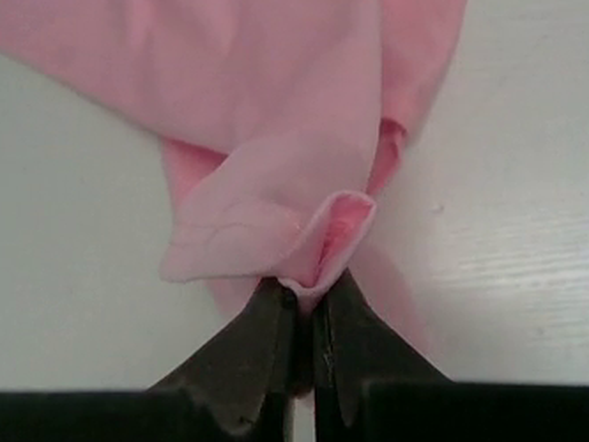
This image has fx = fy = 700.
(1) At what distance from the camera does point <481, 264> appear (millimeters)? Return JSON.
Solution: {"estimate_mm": 343}
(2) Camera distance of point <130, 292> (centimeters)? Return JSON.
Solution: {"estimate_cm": 38.9}
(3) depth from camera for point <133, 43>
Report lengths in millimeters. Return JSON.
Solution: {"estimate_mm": 406}
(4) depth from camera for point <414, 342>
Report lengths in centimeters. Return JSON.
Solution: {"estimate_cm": 34.8}
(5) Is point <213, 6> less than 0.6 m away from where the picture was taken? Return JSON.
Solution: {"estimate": true}
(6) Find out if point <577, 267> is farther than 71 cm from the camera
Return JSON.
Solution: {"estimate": false}
